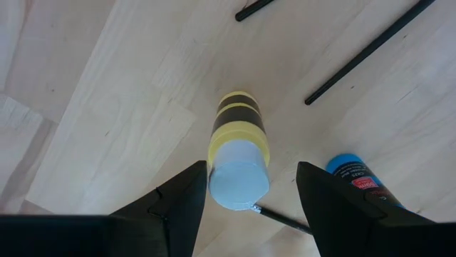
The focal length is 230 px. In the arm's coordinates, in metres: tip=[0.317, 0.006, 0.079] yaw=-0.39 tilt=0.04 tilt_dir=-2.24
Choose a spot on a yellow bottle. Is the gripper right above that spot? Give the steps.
Yellow bottle: pixel (238, 151)
Going straight down, the gripper lands at: (251, 171)
Error right in the image ≈ -0.006 m
Error up in the image ≈ 0.012 m
Image right, in the arm's axes = (cos(yaw), sin(yaw)) = (cos(-0.39), sin(-0.39)) = (0.925, -0.380)
Image up, in the arm's axes = (-sin(yaw), cos(yaw)) = (0.380, 0.925)
Move = error right × image right + error up × image up = -0.006 × (0.925, -0.380) + 0.012 × (0.380, 0.925) = (-0.001, 0.013) m
New position = tip + move = (0.317, 0.006) + (-0.001, 0.013) = (0.316, 0.019) m
Length of the move = √((-0.001)² + 0.013²) = 0.013 m
Lined up (within 0.02 m)? 0.013 < 0.02, so yes
